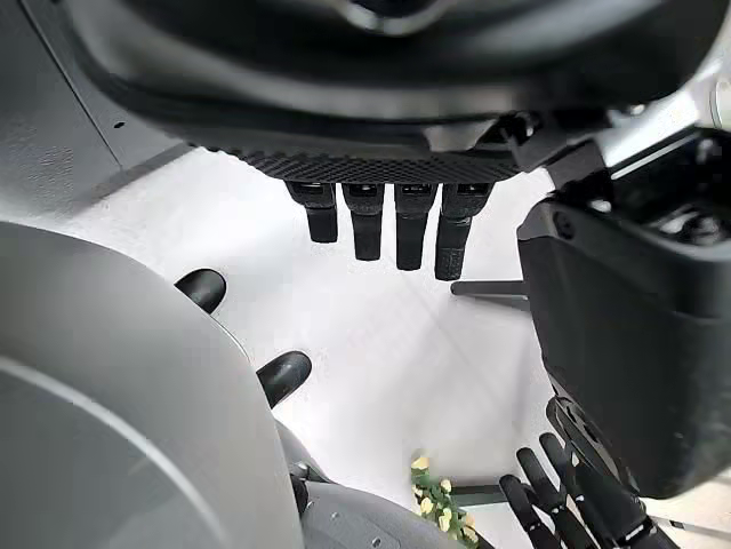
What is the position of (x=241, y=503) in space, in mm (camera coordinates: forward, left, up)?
(85, 35, -53)

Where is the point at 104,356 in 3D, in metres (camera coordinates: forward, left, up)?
(0.077, 0.063, -0.016)

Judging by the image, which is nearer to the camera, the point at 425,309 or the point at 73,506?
the point at 73,506

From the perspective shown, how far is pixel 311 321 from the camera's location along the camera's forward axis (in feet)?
2.073

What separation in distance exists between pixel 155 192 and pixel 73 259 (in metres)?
0.565

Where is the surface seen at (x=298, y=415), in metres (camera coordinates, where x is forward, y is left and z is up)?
(0.616, 0.152, -0.230)

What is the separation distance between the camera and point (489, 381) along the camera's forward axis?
0.735 m

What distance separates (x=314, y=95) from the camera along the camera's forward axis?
5.0cm

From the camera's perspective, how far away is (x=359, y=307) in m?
0.664

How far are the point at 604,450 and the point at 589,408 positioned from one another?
0.049 ft

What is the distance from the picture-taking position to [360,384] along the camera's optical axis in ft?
2.149

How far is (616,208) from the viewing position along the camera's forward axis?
5.9 centimetres

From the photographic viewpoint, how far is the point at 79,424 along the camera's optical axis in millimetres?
68

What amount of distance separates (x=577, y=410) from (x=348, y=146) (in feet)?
0.317

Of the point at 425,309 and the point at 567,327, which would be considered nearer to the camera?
the point at 567,327

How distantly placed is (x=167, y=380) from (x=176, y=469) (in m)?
0.027

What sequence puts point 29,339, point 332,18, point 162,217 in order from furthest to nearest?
point 162,217, point 29,339, point 332,18

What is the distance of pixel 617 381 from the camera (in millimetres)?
81

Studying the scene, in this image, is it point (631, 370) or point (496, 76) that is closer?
point (496, 76)

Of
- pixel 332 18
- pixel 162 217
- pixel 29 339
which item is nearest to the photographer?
pixel 332 18

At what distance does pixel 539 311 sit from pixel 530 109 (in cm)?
5.8

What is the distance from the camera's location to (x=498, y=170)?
0.247 ft

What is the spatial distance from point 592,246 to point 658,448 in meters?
0.056
